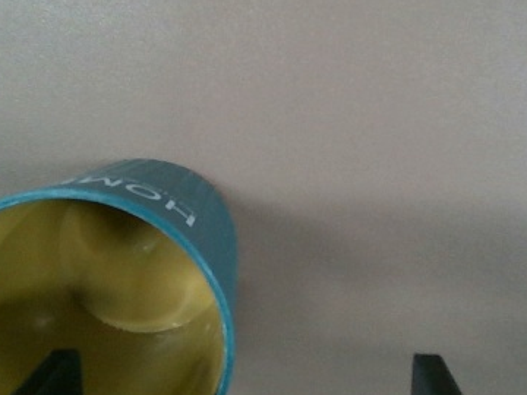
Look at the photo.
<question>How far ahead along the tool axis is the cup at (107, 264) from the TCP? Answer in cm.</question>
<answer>7.6 cm</answer>
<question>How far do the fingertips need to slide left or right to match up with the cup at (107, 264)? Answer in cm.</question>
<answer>left 6.5 cm</answer>
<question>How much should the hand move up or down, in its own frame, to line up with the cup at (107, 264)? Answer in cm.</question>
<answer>up 0.8 cm</answer>
